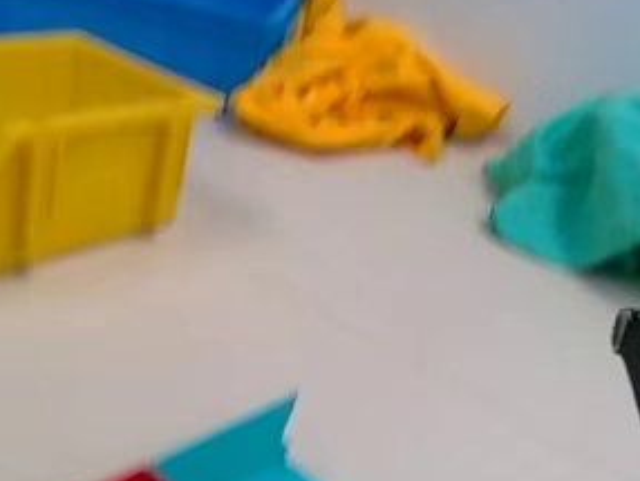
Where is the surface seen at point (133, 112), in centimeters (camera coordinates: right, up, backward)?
(-9.3, 6.3, -44.3)

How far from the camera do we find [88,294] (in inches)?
16.69

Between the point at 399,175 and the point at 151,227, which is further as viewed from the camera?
the point at 399,175

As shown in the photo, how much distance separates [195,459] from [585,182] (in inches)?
17.15

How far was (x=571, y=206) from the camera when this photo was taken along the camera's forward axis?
2.107 ft

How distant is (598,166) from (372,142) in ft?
0.609

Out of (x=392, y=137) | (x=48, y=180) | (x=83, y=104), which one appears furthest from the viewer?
(x=392, y=137)

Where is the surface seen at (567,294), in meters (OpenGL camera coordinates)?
(0.154, -0.035, -0.568)

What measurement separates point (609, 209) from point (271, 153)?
24.5 centimetres

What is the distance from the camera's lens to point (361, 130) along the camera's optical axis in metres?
0.729

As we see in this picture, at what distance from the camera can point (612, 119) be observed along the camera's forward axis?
2.123ft

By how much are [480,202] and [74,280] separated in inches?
14.17

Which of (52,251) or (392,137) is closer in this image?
(52,251)

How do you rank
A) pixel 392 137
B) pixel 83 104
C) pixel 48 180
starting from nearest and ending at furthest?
pixel 48 180, pixel 83 104, pixel 392 137

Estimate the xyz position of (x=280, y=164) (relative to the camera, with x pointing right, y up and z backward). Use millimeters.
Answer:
(-29, 55, -663)

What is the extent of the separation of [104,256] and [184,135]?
3.15 inches

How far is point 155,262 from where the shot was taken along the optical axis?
474mm

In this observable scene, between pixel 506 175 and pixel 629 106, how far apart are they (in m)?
0.099

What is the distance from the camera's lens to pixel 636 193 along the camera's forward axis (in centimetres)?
59.5

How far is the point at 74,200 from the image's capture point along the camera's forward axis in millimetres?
434

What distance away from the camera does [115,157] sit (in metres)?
0.446

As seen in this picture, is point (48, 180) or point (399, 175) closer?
point (48, 180)

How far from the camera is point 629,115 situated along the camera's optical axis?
2.167 ft
